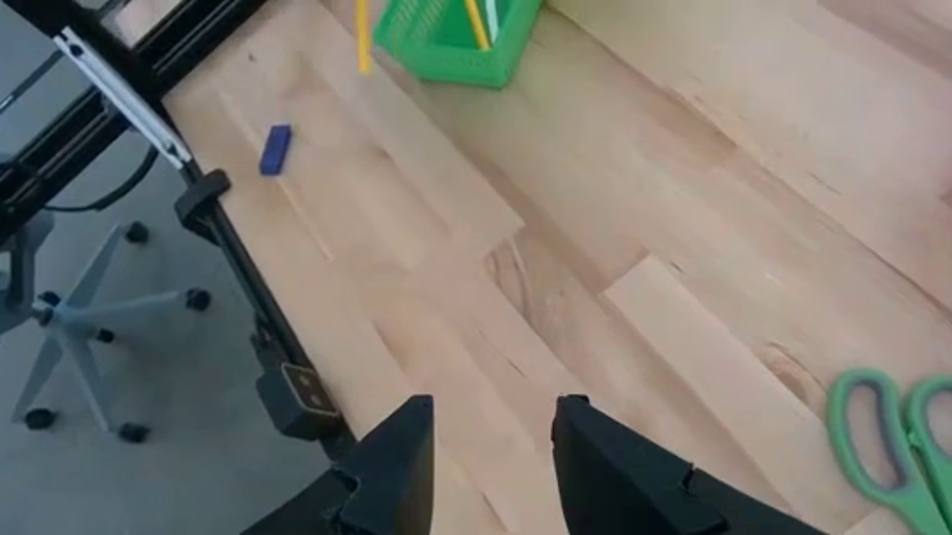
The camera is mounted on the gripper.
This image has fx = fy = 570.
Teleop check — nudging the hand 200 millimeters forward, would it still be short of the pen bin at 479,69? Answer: yes
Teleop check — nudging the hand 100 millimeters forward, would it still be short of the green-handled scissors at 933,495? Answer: yes
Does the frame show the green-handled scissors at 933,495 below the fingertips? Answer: Yes.
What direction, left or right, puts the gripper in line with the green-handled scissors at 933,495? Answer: The answer is right.
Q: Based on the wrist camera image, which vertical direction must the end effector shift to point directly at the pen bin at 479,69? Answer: Up, as the camera sees it.
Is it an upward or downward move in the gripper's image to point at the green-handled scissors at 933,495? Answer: Down, in its own frame.
